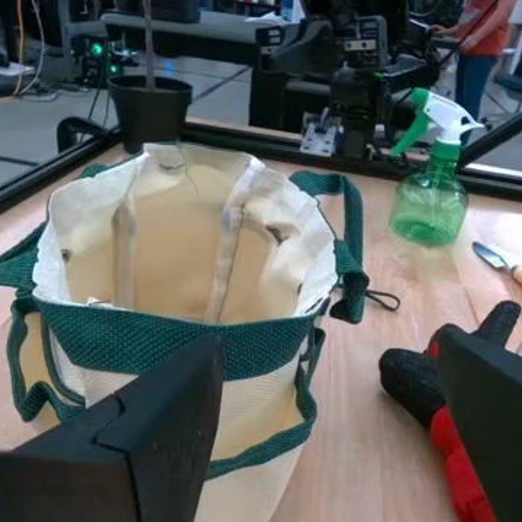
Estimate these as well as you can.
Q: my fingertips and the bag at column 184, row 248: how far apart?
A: I estimate 22.6cm.
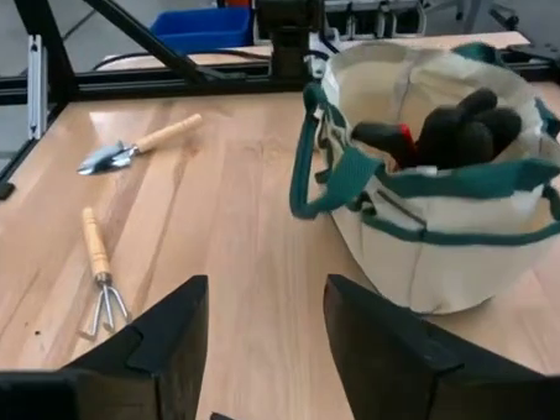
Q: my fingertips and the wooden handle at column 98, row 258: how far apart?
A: I estimate 30.1cm.
